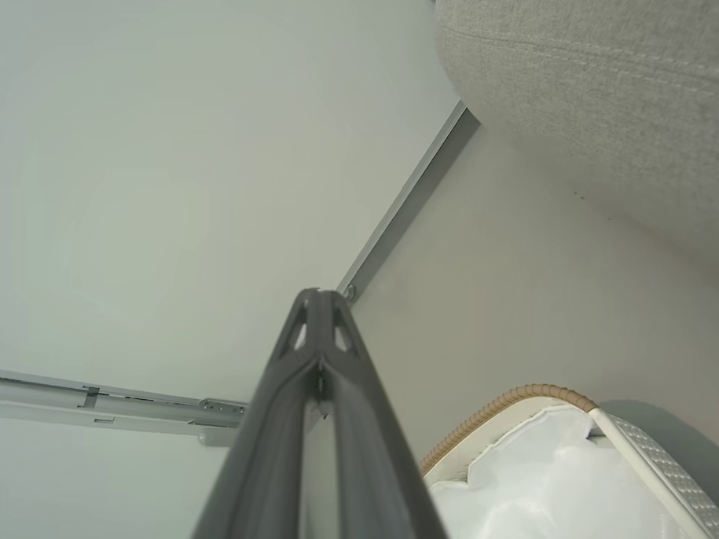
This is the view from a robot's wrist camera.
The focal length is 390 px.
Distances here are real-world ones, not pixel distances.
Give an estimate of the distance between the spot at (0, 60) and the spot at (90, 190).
About 20.4 centimeters, straight-line.
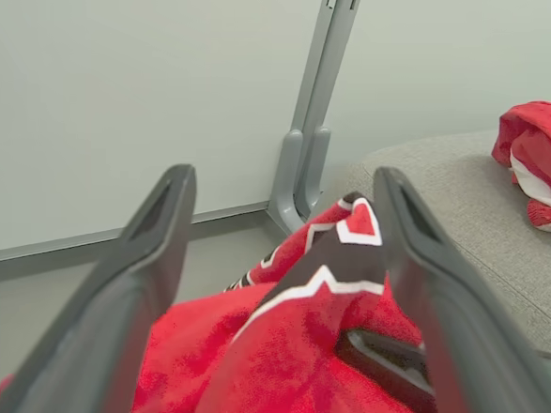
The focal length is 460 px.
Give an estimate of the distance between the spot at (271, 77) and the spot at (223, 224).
About 30.9 centimeters, straight-line.
